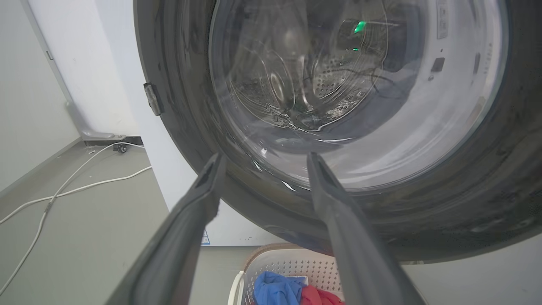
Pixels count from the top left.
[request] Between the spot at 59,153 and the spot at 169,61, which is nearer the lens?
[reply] The spot at 169,61.
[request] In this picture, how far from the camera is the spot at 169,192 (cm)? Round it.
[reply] 45 centimetres.
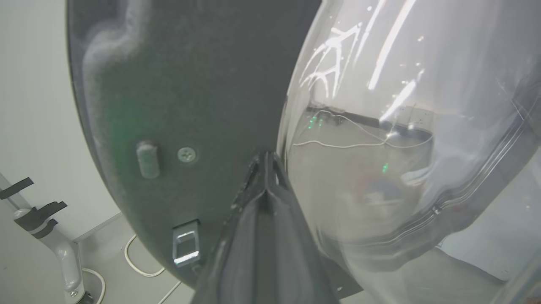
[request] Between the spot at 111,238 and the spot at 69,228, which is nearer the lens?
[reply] The spot at 69,228.
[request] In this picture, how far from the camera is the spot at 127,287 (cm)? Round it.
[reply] 73 centimetres.
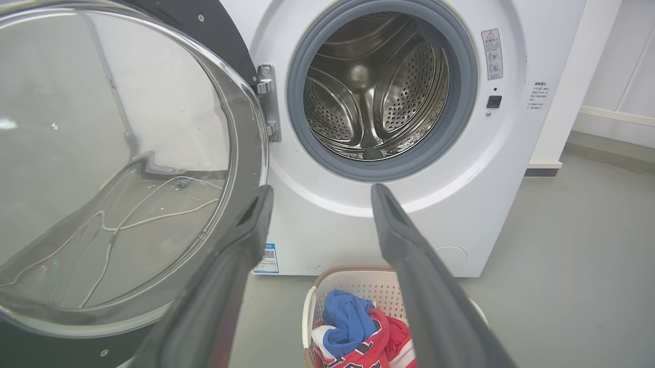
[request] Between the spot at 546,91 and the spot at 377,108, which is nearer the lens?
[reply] The spot at 546,91.
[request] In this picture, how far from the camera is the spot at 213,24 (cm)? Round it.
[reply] 31 centimetres.
